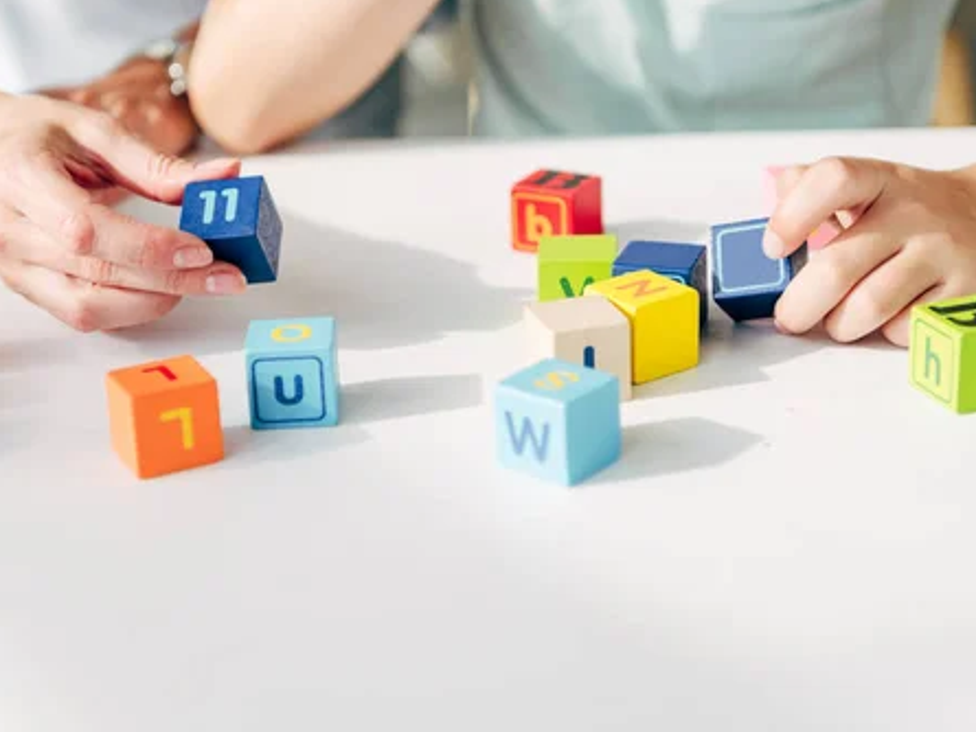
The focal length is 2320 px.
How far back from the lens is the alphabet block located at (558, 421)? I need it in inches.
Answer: about 31.3 in
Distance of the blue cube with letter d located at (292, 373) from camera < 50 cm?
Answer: no
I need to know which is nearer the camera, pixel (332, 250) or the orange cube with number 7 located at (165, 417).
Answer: the orange cube with number 7 located at (165, 417)
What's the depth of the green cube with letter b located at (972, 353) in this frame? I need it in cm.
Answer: about 83.2 cm
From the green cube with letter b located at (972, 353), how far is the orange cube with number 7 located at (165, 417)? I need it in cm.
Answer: about 28.9 cm
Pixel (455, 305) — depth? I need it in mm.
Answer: about 964 mm
